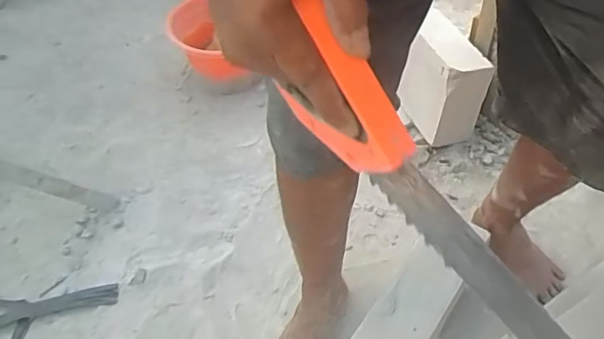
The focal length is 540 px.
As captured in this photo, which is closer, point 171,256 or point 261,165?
point 171,256

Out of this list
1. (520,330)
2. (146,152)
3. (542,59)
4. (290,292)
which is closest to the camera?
(520,330)

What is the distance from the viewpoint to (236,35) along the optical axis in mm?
311

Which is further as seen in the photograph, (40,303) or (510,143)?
(510,143)

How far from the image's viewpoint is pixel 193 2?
1377mm

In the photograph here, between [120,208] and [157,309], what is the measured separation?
261mm

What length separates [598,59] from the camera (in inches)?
20.03

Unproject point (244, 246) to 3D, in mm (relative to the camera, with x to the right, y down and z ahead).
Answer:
(-104, 150, 1085)

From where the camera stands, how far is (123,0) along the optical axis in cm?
171.5

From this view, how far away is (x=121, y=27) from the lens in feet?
5.407

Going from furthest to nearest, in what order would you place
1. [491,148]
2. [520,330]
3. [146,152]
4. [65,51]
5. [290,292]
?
[65,51], [146,152], [491,148], [290,292], [520,330]

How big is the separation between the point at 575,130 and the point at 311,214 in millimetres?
359

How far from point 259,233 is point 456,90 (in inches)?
19.13

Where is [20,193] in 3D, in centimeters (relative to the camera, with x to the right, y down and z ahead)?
(-57.2, 5.0, 123.1)

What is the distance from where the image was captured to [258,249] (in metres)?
1.077

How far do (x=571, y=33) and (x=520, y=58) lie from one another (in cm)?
10.5

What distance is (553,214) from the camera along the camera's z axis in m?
1.058

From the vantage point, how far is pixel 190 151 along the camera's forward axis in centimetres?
127.5

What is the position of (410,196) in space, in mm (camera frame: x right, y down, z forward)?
(72, 18, 345)

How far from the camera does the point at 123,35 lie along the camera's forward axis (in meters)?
1.619

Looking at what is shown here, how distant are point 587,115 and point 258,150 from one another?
0.810m

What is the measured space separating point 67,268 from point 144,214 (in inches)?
6.54

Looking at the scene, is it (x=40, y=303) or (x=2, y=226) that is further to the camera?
(x=2, y=226)
